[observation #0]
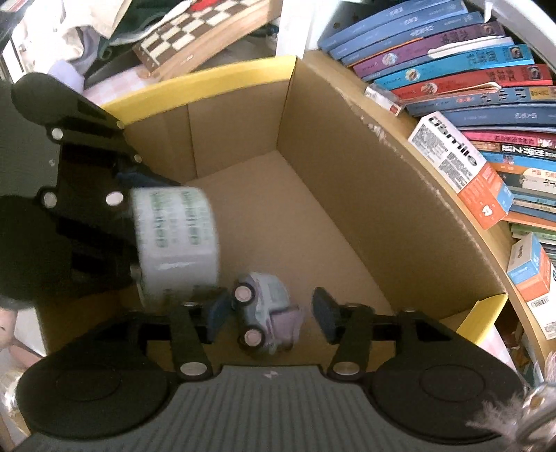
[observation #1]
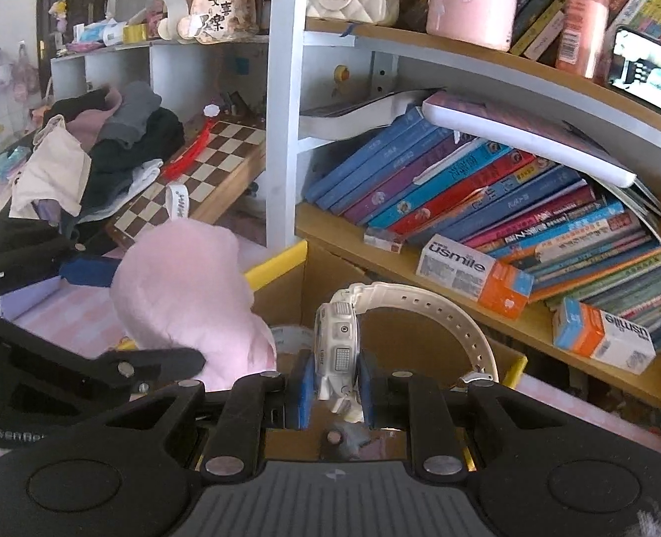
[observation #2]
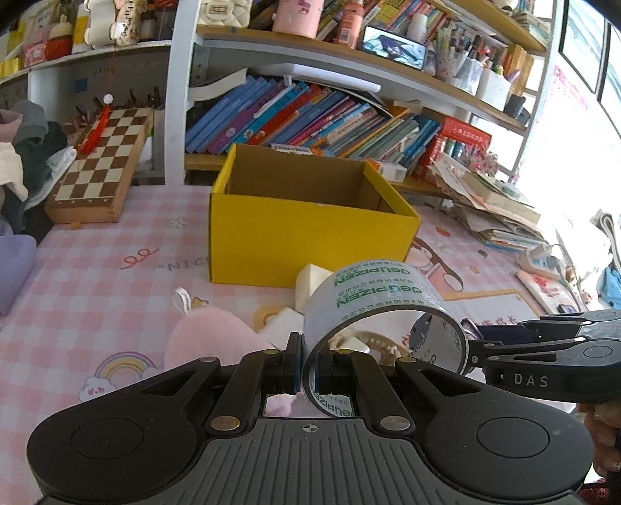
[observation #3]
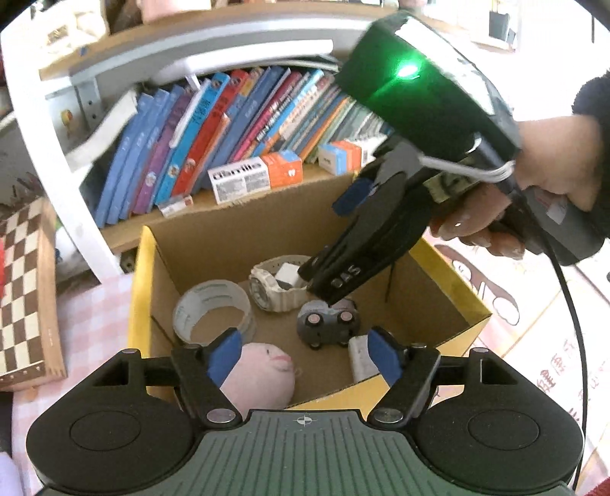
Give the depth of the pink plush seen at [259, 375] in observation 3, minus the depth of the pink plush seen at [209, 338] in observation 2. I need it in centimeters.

2.9 cm

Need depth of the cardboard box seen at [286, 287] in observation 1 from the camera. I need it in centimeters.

37.5 cm

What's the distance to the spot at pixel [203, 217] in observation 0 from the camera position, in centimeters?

14.2 cm

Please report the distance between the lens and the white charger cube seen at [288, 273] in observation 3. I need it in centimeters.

32.3 cm

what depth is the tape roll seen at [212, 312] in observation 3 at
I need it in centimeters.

31.5 cm

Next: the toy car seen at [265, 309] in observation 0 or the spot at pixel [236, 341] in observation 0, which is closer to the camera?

the toy car seen at [265, 309] in observation 0

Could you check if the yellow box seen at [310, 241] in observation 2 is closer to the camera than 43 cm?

yes

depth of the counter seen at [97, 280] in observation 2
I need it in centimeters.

29.4 cm

